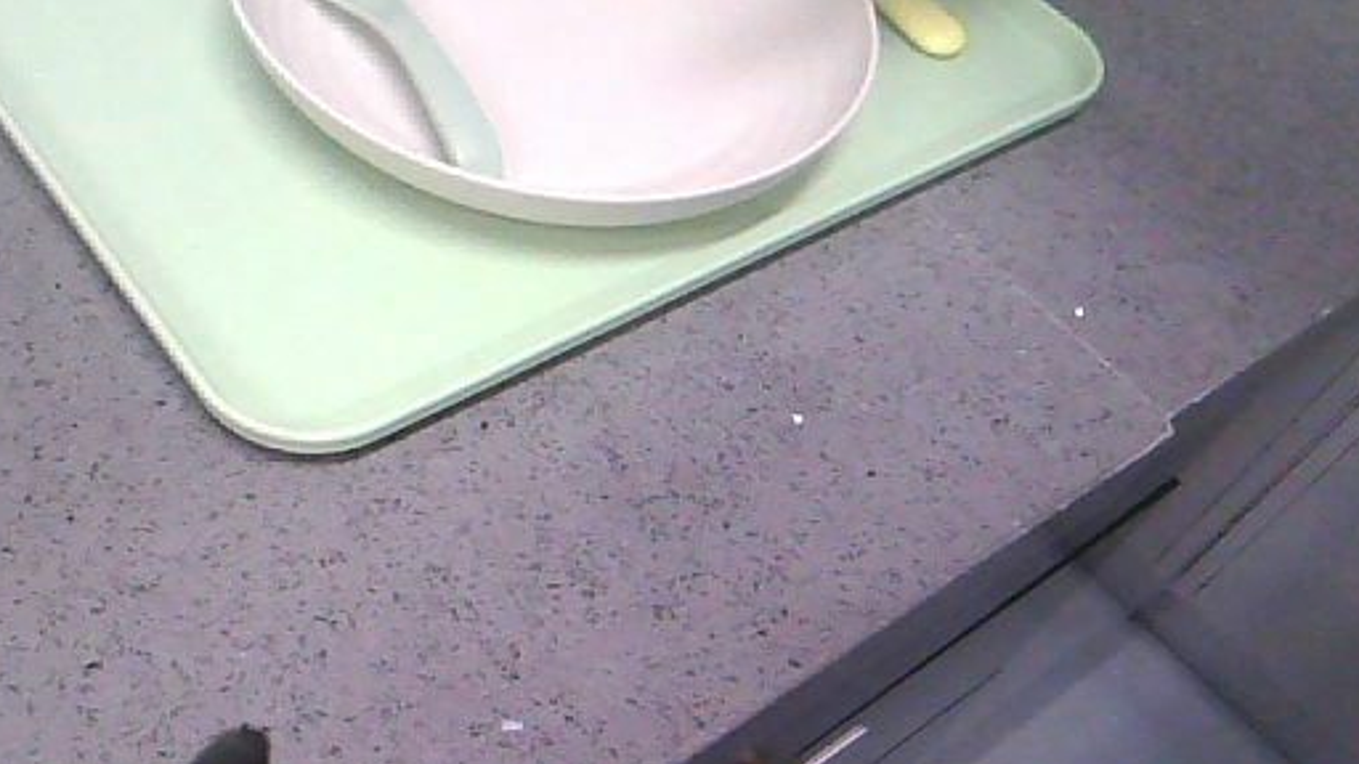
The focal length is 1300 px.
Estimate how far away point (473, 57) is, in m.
0.45
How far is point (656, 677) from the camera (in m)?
0.33
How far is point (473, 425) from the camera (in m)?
0.37
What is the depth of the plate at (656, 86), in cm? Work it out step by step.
True size: about 19.0 cm
Edge pixels: (282, 88), (866, 88)
Apparent size = 866 - 282 = 584 px
Distance = focal length * true size / apparent size = 1300 * 19.0 / 584 = 42.3 cm
